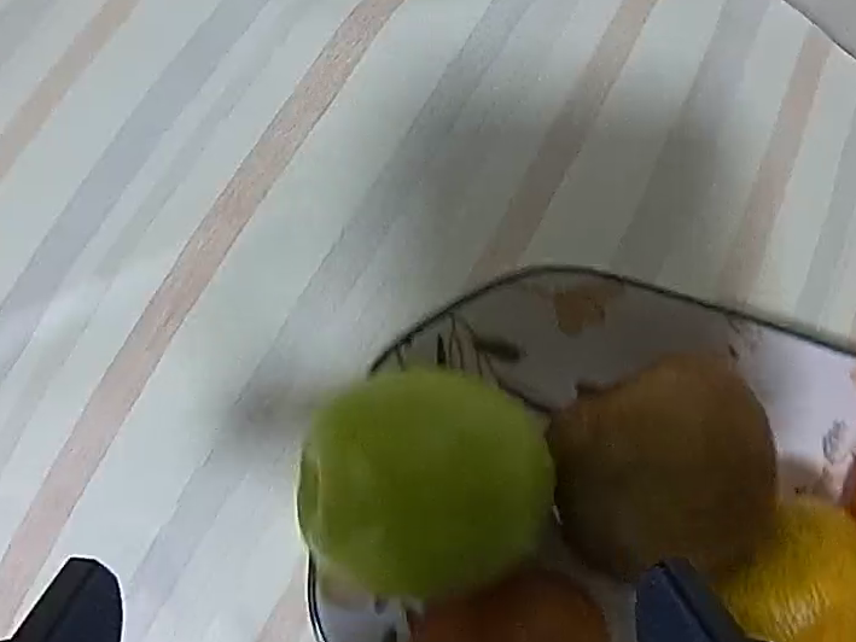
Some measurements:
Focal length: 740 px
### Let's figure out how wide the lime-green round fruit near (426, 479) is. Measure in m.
0.059 meters

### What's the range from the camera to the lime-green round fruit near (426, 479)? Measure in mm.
156 millimeters

